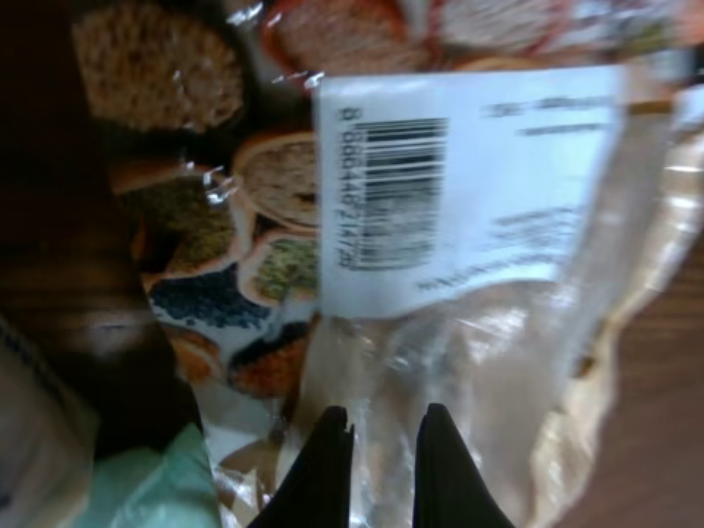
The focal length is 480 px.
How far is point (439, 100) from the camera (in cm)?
8.8
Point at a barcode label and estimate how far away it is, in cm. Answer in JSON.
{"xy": [401, 144], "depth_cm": 8.8}
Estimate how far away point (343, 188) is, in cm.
8.7
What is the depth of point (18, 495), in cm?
6.6
